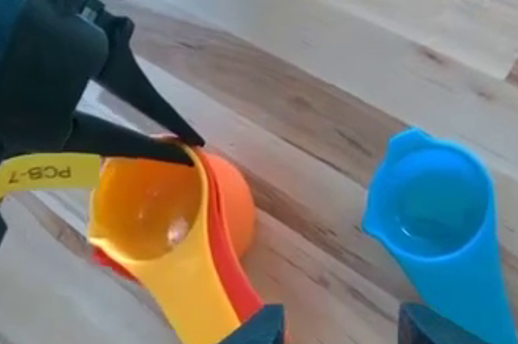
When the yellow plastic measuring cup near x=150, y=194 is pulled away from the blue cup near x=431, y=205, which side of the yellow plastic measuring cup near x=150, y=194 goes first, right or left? Left
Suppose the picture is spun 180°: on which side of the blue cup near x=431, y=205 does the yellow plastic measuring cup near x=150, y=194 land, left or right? Right
